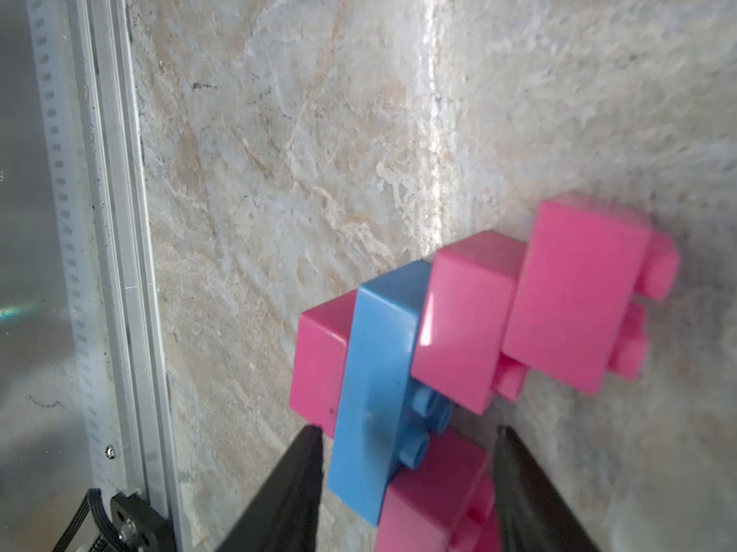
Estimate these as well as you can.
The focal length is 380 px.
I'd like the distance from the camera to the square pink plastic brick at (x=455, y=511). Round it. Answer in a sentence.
The square pink plastic brick at (x=455, y=511) appears at a camera distance of 4 in.
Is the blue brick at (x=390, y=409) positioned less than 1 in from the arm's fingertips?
Yes
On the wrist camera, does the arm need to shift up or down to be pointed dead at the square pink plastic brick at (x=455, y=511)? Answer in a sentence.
To face the square pink plastic brick at (x=455, y=511) head-on, the arm should shift in its camera frame down.
